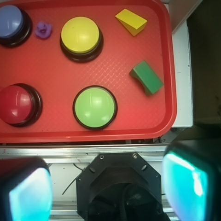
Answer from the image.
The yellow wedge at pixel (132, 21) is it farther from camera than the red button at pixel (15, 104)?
yep
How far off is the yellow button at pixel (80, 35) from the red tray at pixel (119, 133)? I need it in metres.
approximately 0.205 m
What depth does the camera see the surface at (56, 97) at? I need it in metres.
approximately 0.316 m
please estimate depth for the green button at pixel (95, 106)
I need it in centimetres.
approximately 28.0 cm
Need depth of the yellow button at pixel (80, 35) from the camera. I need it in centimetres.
approximately 28.8 cm
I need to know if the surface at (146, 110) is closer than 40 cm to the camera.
yep
